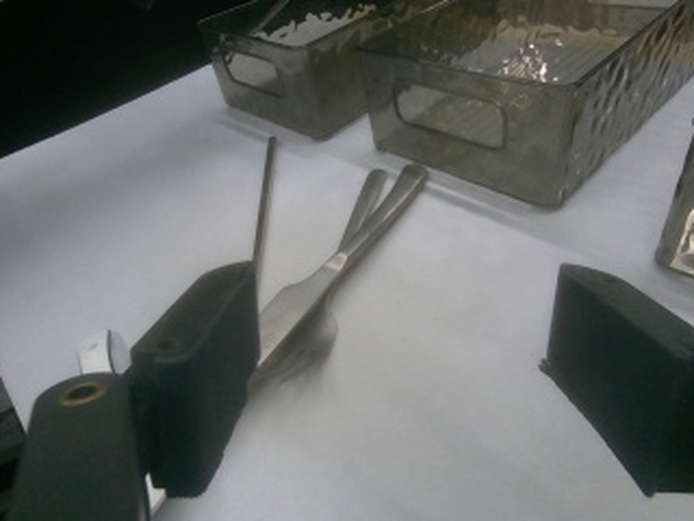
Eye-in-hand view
- If you measured from the camera, how much farther would the surface at 53,72 be than the surface at 523,428 in cm?
- Approximately 58 cm.
- Estimate how far from the lens the cutlery at pixel 337,283 is. I need it in cm.
- Looks like 26 cm.
- So how far away from us is the surface at 31,170 in this picture in cm?
- It's roughly 44 cm from the lens.
- Which of these two is further from the camera: the surface at 289,187, the surface at 643,35?
- The surface at 289,187 sits farther back.
